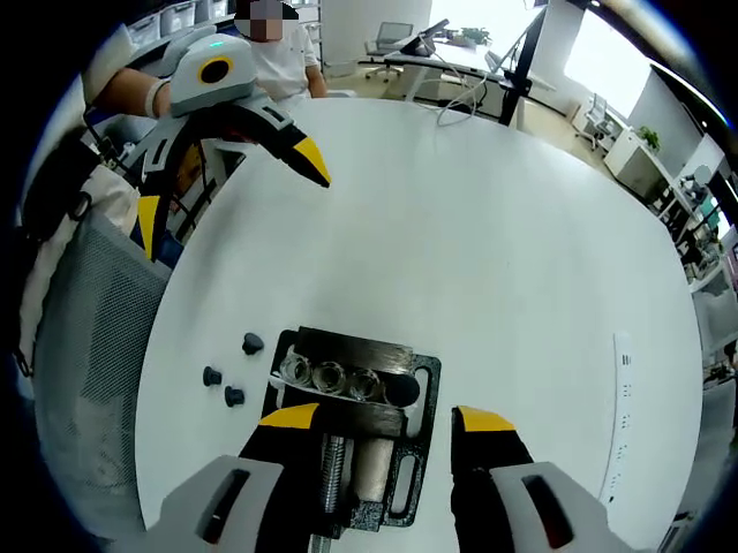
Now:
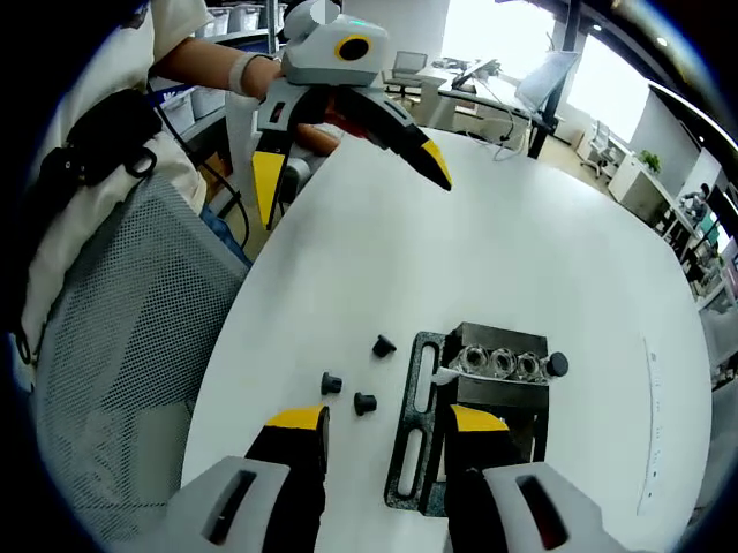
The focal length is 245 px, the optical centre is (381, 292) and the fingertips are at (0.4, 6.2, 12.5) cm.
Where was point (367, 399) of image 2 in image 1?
[233, 393]
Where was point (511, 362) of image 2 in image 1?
[343, 377]
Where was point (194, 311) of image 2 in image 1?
[135, 314]
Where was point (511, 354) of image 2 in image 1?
[342, 369]
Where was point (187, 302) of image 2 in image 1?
[128, 307]
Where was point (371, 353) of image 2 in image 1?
[243, 351]
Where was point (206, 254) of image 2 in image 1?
[138, 266]
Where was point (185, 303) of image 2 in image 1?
[127, 308]
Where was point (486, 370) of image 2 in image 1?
[310, 383]
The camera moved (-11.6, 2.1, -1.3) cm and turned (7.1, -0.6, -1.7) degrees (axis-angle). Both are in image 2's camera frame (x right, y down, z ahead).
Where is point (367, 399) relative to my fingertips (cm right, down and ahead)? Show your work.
In image 1: (233, 393)
Lens distortion: too large to triangulate
Depth ≈ 17.1 cm
Right of the camera ≈ -1.0 cm
Down from the camera ≈ 8.0 cm
Offset = (right, down, depth) − fingertips = (-1.0, 8.0, 17.1) − (0.4, 6.2, 12.5) = (-1.4, 1.8, 4.6) cm
Between the fingers? no
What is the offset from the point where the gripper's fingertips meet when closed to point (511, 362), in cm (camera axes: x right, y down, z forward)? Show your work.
In image 1: (343, 377)
Lens distortion: too large to triangulate
Depth ≈ 14.8 cm
Right of the camera ≈ 9.1 cm
Down from the camera ≈ 4.9 cm
Offset = (right, down, depth) − fingertips = (9.1, 4.9, 14.8) − (0.4, 6.2, 12.5) = (8.7, -1.3, 2.3) cm
Between the fingers? no
